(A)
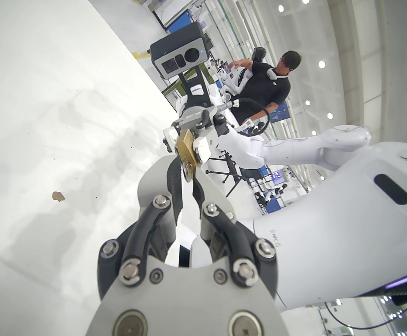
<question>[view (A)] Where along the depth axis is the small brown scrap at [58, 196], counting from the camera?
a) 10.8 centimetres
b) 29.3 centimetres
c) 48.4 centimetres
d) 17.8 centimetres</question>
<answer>d</answer>
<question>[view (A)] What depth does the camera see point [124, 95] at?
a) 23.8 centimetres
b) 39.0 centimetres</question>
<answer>b</answer>
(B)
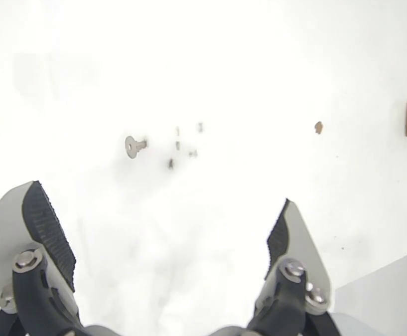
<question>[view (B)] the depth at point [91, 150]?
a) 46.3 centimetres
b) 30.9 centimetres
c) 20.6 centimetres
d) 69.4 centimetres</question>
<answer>c</answer>
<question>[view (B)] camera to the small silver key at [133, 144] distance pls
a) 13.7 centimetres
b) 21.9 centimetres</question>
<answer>b</answer>
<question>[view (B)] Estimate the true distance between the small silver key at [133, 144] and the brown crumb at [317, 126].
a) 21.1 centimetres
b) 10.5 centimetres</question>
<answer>a</answer>
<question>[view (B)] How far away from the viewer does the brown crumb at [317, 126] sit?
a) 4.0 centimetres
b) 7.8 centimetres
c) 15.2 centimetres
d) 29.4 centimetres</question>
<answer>d</answer>
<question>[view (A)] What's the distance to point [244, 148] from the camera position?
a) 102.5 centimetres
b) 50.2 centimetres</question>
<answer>b</answer>
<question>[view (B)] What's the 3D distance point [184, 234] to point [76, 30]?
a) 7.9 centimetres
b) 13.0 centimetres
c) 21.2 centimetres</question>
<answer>c</answer>
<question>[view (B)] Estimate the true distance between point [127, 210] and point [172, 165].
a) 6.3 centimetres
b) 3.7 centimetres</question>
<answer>a</answer>
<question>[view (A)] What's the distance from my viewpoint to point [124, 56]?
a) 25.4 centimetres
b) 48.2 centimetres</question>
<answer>b</answer>
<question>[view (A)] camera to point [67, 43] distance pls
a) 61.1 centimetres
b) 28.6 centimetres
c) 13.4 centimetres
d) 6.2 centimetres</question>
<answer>b</answer>
